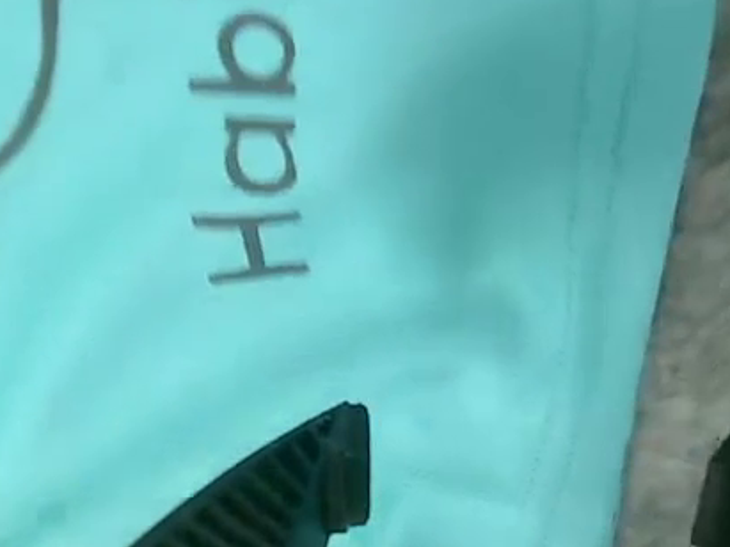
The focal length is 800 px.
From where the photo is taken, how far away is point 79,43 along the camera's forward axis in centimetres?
13.9

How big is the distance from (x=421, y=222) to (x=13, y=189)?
7.4 cm

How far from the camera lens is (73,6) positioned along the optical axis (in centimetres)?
13.7

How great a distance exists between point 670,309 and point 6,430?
136mm

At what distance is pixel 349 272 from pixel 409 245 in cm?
1.3

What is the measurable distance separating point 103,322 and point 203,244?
1.05 inches

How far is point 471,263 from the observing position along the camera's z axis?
5.80 inches

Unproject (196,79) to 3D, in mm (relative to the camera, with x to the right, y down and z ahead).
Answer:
(-28, -33, 139)

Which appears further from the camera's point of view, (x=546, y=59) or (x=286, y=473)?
(x=546, y=59)

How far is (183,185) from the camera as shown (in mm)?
147

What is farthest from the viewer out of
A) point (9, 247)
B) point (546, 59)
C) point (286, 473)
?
point (9, 247)

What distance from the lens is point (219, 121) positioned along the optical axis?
0.142 metres

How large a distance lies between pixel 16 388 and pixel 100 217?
0.140ft

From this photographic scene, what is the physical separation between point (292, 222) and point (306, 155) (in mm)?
13

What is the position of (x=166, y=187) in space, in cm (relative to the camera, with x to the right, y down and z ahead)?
(-3.5, -1.5, 14.7)

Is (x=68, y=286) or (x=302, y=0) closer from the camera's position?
(x=302, y=0)

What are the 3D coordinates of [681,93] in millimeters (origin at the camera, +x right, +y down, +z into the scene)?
(53, -30, 132)

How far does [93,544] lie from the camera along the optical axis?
7.08 inches

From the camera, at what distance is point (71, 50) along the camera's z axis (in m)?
0.140

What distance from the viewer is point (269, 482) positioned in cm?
10.9

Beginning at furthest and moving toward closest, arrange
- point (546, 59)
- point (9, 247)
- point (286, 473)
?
point (9, 247)
point (546, 59)
point (286, 473)

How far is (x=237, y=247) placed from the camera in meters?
0.150
